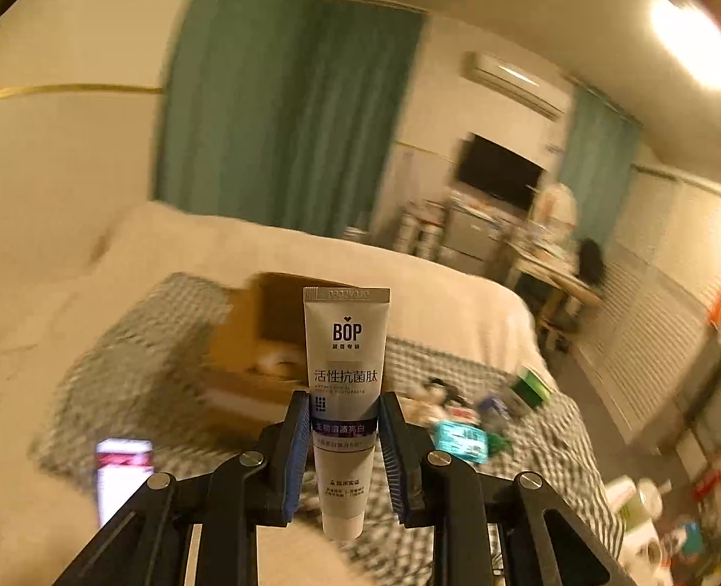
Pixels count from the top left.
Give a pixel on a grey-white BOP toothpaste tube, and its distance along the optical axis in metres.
(346, 360), 0.107 meters
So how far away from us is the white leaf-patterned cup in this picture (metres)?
I can't answer that: there isn't a white leaf-patterned cup in the photo.
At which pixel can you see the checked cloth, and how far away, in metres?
(144, 380), 0.386 meters
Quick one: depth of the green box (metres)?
It's 0.554 meters away.
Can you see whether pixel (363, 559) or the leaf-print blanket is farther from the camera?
I'd need a view that shows the leaf-print blanket, and this one doesn't.
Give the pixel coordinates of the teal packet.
(460, 438)
